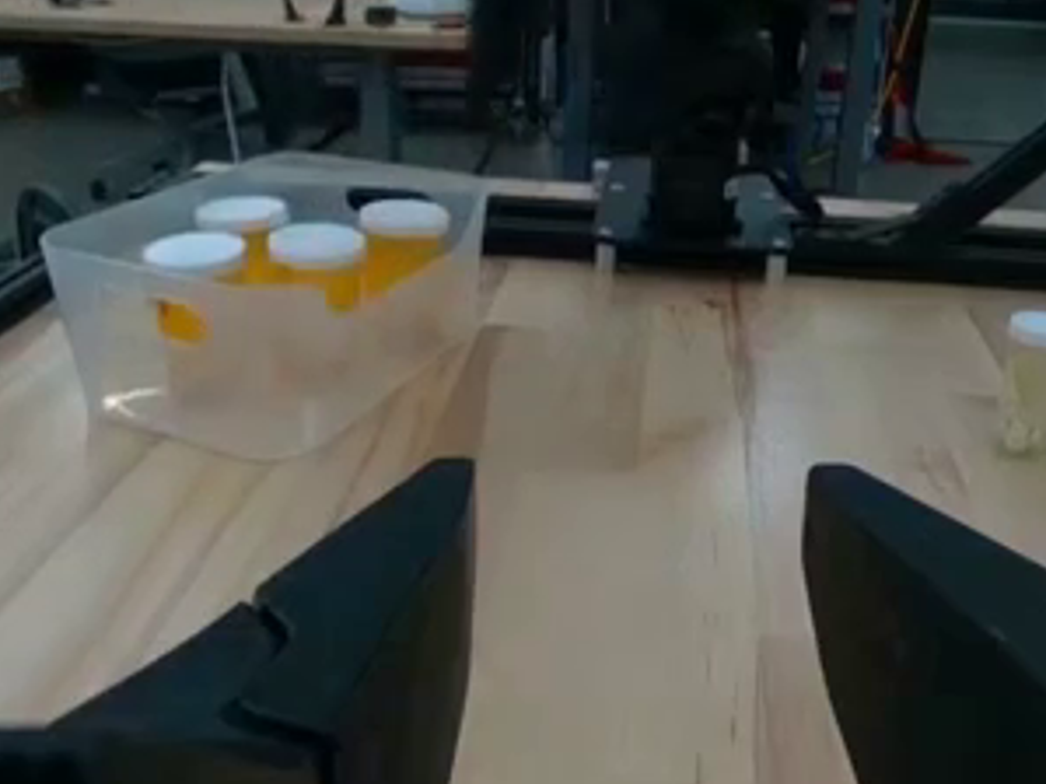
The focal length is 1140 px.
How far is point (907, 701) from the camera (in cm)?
8.3
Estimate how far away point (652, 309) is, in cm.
65.7
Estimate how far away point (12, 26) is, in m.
2.31
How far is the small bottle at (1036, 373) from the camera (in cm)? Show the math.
Physical size ≈ 6.5 cm
Edges: (1026, 451), (1045, 312)
Size in the image = √((1045 − 1026)² + (451 − 312)²) = 140 px
Depth = focal length × physical size / size in the image = 1140 × 6.5 / 140 = 52.9 cm
